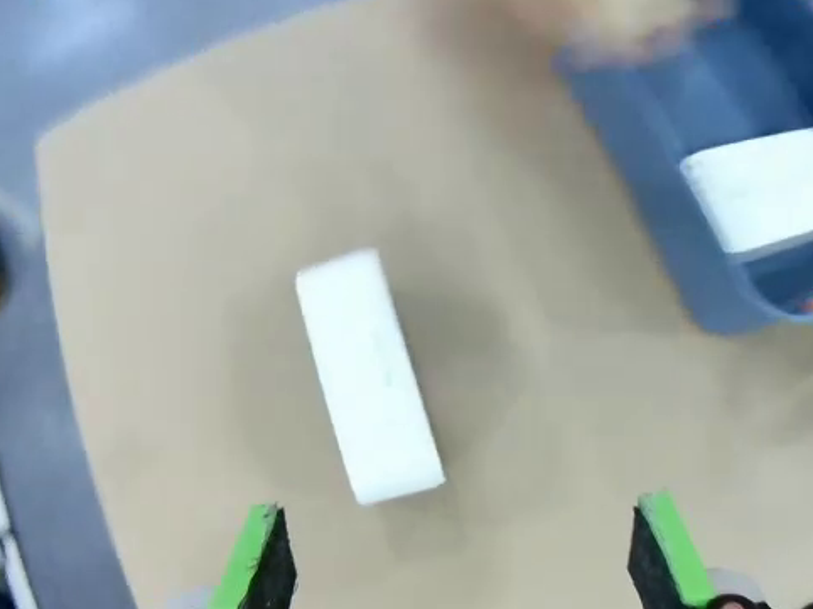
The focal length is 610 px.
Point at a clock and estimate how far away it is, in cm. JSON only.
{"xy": [366, 377], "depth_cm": 31.1}
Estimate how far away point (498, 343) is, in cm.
38.8
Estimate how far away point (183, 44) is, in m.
1.38
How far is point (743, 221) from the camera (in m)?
0.34
